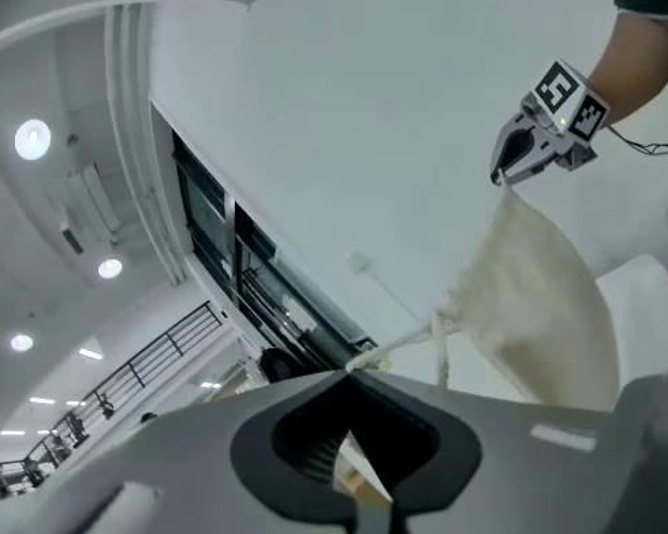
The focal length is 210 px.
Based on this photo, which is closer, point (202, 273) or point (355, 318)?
point (355, 318)

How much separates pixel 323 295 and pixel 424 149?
68.19 inches

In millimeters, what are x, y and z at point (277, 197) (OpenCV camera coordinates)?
(-326, -402, 1145)

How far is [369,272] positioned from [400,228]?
287 mm

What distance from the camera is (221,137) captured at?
1.230 metres

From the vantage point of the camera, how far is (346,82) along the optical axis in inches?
23.66

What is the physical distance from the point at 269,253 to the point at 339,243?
5.378 ft

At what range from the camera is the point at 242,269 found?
3113 millimetres

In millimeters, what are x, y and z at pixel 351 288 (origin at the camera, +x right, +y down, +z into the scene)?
(97, 122, 1132)

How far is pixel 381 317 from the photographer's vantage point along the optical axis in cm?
111.0

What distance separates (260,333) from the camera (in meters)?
4.626

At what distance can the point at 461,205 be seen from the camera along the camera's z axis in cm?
59.1

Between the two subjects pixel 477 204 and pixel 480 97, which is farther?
pixel 477 204

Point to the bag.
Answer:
(538, 307)

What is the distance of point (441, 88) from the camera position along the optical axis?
0.441 meters

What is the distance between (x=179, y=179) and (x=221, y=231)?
154.3 centimetres

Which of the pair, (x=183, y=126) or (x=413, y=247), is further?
(x=183, y=126)

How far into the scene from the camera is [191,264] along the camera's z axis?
5.020 meters
